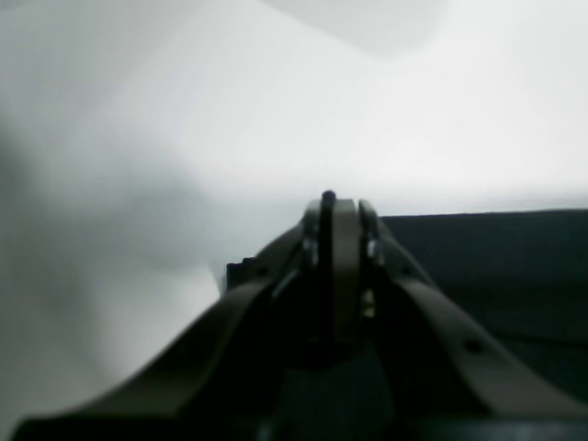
the T-shirt @ column 550, row 275 or the spot at column 195, row 52 in front	The T-shirt @ column 550, row 275
camera distance the spot at column 214, row 182 minus the spot at column 421, row 294	17.0 cm
far object the spot at column 411, row 59 vs the spot at column 130, row 37	The spot at column 130, row 37
